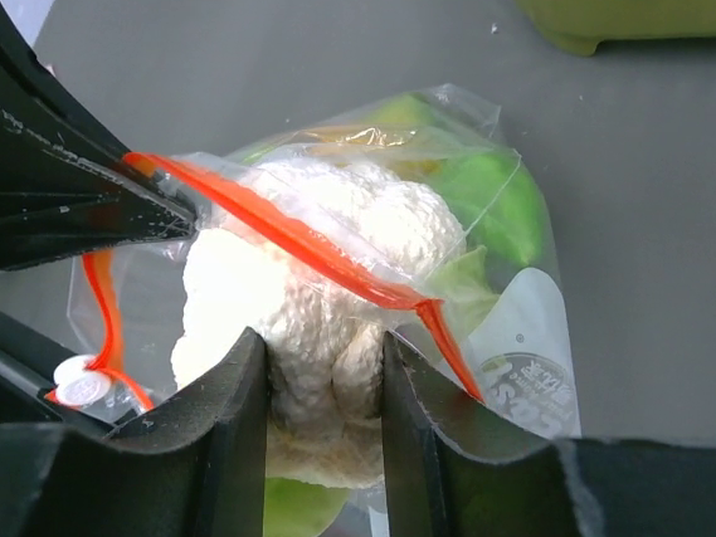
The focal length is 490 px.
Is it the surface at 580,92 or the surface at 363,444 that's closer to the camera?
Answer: surface at 363,444
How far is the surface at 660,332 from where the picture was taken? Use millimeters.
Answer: 228
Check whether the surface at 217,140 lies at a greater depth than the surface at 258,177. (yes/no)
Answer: Yes
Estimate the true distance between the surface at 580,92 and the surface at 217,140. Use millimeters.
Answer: 269
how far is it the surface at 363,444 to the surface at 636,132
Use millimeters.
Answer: 222
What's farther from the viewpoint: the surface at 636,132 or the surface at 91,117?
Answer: surface at 636,132
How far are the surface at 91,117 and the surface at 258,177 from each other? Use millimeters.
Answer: 78
